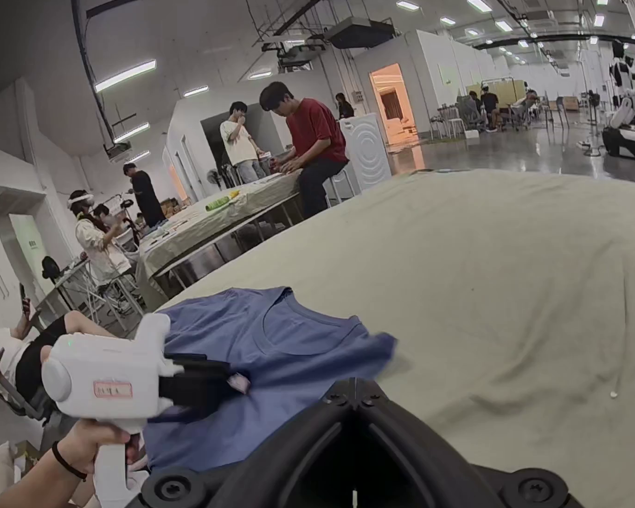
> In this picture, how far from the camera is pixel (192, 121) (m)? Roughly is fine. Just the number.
5.7
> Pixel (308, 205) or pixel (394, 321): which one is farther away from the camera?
pixel (308, 205)
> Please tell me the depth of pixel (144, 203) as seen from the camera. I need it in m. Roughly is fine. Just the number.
3.5
